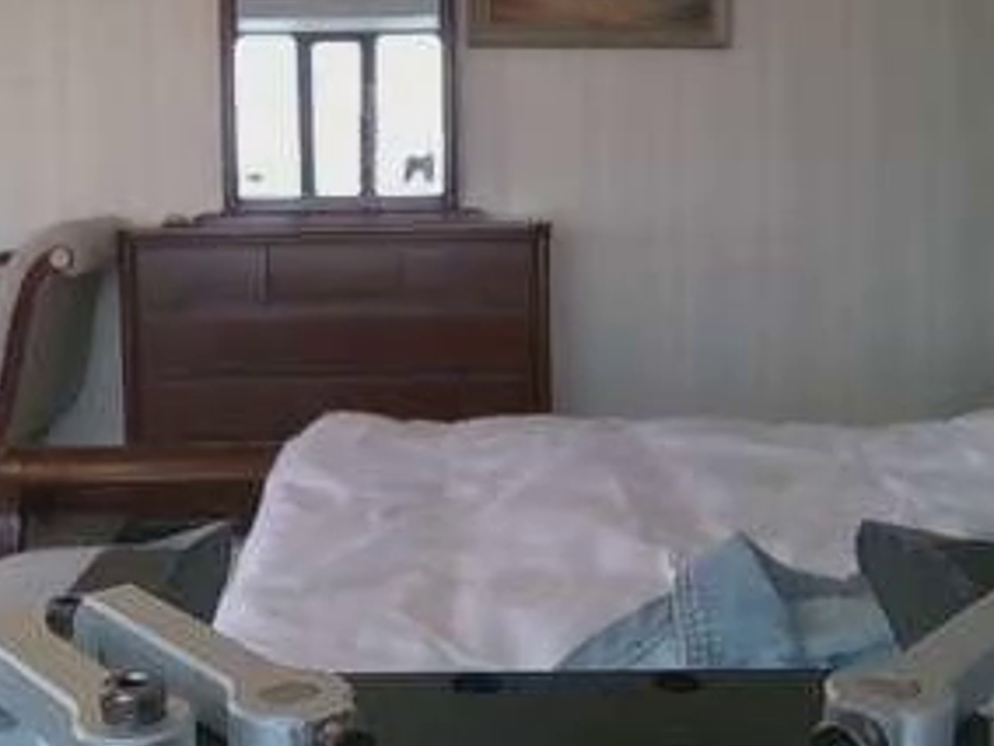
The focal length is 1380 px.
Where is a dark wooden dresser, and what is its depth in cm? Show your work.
Pixel: (264, 323)
Endpoints: (124, 332), (548, 325)
Span in the image = sqrt((548 - 124)^2 + (332 - 325)^2) = 424 px
Actual span ≈ 114.4 cm
Depth = focal length * actual span / span in the image = 1380 * 114.4 / 424 = 372.3 cm
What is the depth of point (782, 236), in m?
4.277
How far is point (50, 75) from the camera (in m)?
4.123
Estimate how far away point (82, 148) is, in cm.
413.8
